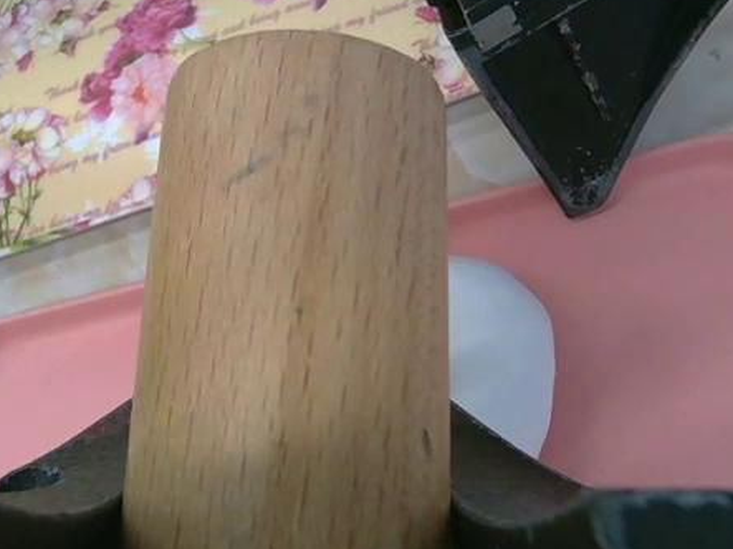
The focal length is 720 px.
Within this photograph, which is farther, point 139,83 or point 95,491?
point 139,83

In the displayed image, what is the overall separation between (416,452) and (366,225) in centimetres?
2.4

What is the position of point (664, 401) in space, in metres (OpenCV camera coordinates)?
(0.086, 0.037, 0.215)

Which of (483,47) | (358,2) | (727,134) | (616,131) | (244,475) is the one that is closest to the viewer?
(244,475)

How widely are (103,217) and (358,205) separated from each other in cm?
19.6

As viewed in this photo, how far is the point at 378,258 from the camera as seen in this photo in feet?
0.25

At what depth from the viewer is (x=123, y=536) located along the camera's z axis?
0.07 m

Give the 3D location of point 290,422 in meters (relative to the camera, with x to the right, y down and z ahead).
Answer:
(-0.008, 0.014, 0.070)

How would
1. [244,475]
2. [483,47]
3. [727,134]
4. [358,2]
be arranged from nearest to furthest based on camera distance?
1. [244,475]
2. [483,47]
3. [727,134]
4. [358,2]

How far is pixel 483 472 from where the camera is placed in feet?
0.29

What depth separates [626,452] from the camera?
0.21 metres

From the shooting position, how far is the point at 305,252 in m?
0.07

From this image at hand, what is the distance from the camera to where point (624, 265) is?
0.747 feet

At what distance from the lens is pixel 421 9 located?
0.863 ft

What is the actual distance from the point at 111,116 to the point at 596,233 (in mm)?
186

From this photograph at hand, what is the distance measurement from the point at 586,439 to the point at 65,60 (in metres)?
0.24

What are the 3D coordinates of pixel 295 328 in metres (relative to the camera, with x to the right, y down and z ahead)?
(-0.007, 0.005, 0.072)

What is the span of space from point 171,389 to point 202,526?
0.01 metres

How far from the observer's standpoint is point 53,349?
0.25m

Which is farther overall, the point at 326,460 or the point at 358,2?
the point at 358,2

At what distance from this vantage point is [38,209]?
0.27 m

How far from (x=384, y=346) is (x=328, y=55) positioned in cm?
3.4

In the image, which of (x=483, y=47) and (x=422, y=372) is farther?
(x=483, y=47)
